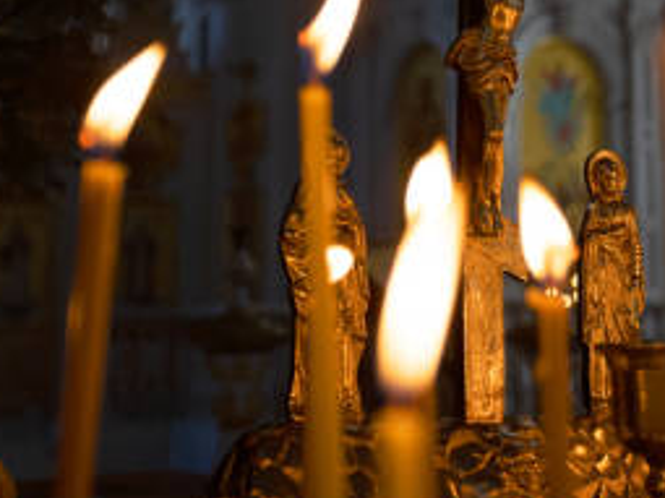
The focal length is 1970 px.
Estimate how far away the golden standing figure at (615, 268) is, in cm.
85.7
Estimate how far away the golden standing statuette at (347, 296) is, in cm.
80.8
